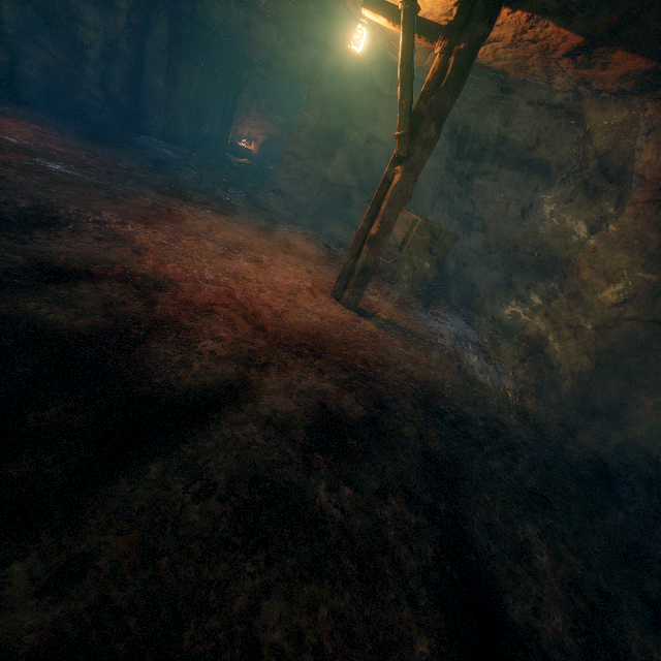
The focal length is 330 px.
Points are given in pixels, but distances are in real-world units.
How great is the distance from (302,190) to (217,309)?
10.7 meters

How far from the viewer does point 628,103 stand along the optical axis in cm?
631

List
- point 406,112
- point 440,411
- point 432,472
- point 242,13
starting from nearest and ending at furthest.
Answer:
point 432,472 < point 440,411 < point 406,112 < point 242,13

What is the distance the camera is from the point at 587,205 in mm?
7719

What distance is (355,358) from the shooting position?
459 centimetres

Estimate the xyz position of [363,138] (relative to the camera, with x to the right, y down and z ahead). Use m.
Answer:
(1.26, -7.40, 12.77)

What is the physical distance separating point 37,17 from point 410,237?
43.7ft

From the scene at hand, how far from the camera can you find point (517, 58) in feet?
18.4

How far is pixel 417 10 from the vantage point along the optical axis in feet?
14.4

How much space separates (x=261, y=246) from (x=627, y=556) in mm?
7139

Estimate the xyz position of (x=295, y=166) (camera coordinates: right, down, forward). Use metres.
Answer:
(-1.37, -6.49, 13.10)

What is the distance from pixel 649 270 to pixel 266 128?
22194mm

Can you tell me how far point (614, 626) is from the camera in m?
2.60

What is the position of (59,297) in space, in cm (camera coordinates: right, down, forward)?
(-268, -32, 327)

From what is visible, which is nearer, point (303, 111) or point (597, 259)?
point (597, 259)

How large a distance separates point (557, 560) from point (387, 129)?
13.1 meters

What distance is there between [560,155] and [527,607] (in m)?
9.67

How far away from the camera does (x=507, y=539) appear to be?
9.65ft

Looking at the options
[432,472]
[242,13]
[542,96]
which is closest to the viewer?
[432,472]

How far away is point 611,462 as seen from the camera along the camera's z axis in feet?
15.1

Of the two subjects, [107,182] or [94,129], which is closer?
[107,182]

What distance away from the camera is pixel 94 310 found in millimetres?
3359

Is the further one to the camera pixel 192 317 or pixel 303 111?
pixel 303 111
